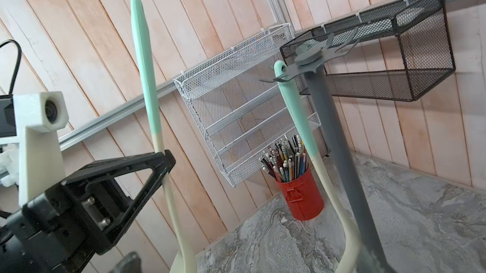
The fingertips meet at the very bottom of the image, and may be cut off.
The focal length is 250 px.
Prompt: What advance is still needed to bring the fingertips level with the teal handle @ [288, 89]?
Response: The teal handle @ [288, 89] is 18.2 cm ahead.

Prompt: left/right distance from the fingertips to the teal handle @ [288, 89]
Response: It comes to 3.4 cm right.

